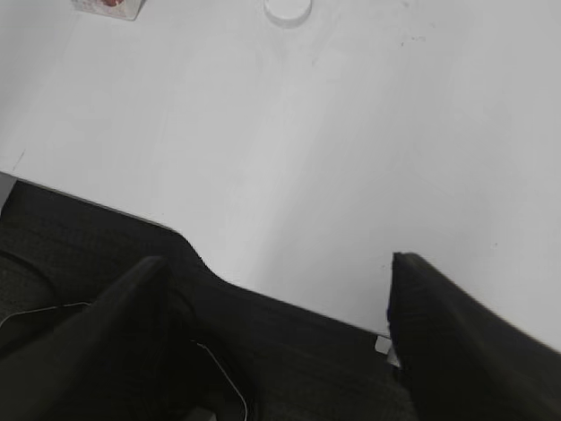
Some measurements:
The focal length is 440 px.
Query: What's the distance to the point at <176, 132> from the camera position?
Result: It's roughly 0.344 metres from the lens.
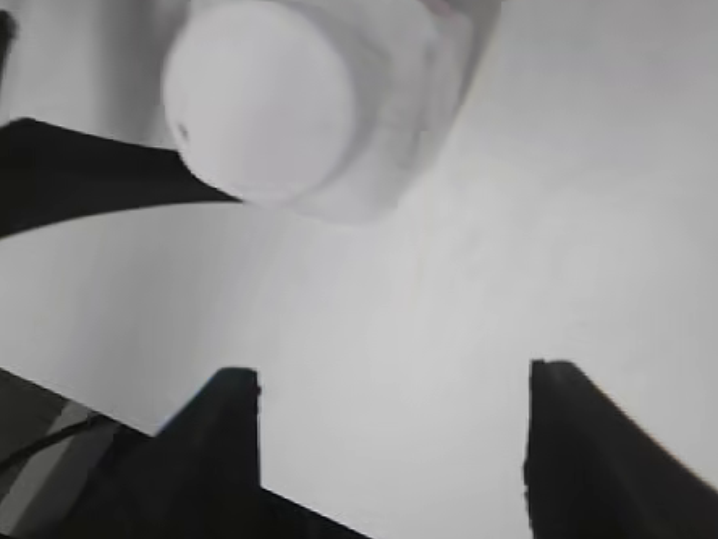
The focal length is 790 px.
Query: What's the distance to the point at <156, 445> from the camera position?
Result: It's roughly 0.094 metres from the lens.
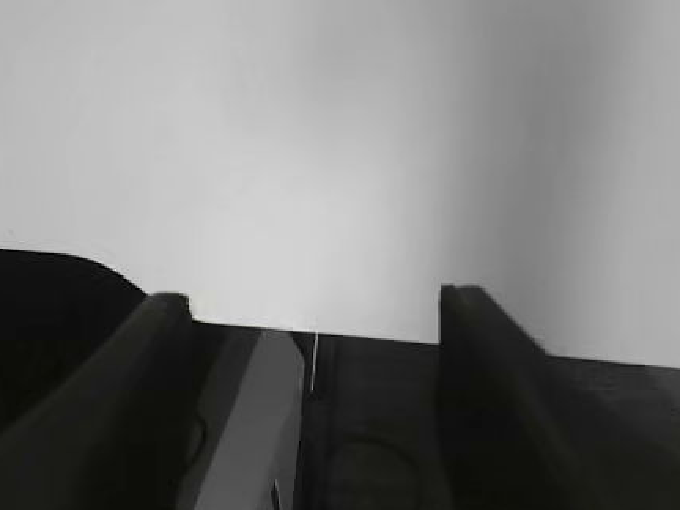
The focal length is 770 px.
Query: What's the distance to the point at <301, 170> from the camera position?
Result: It's roughly 0.310 metres from the lens.
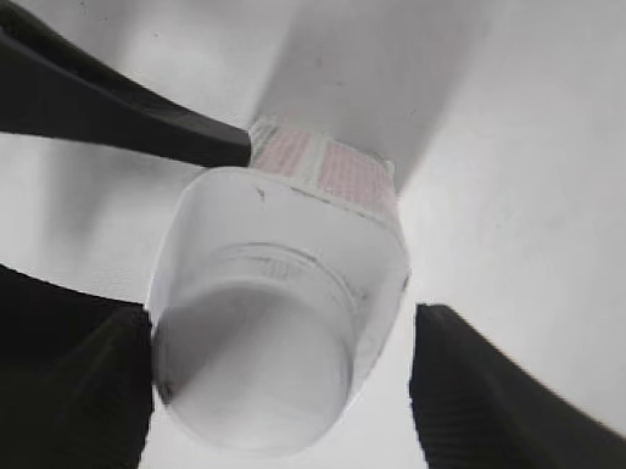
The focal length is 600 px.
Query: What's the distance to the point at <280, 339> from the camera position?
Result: It's roughly 0.110 metres from the lens.
